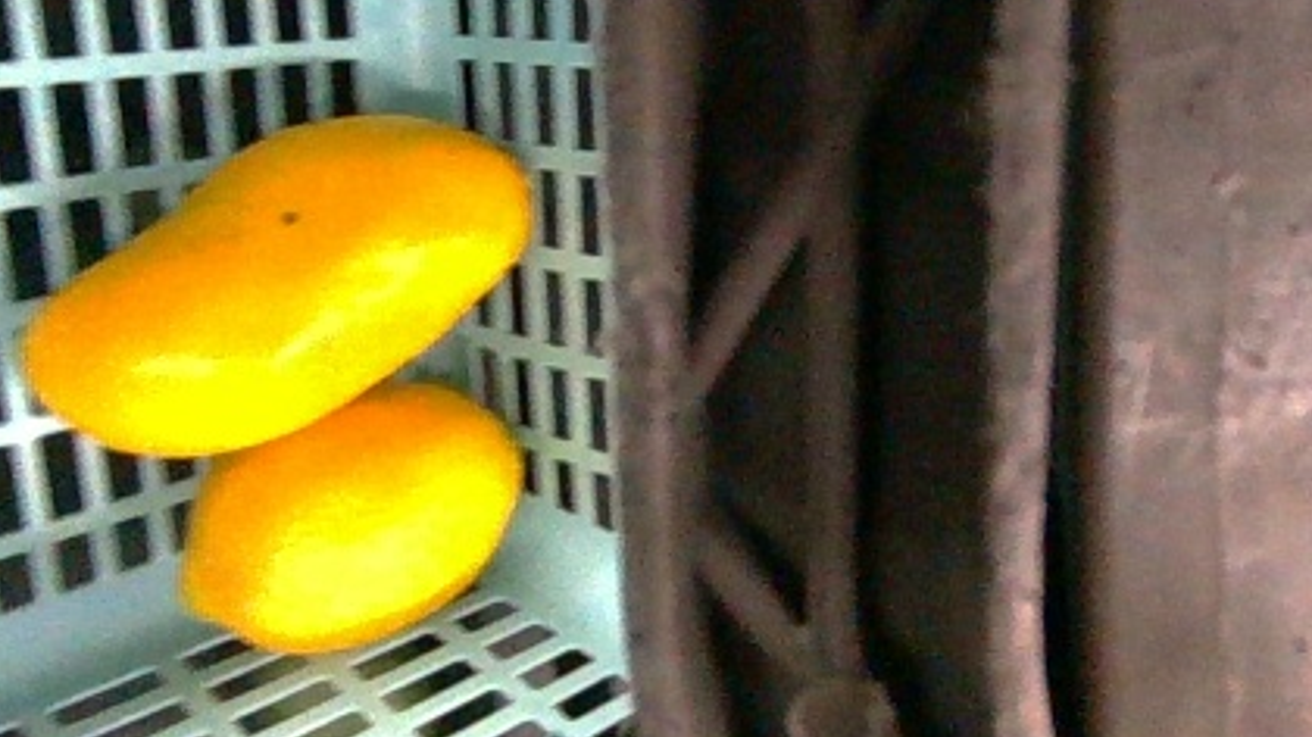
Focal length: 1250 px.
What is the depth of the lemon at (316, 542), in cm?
28.7
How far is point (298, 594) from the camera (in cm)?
28.5
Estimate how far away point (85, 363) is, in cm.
25.5
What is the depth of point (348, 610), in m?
0.291
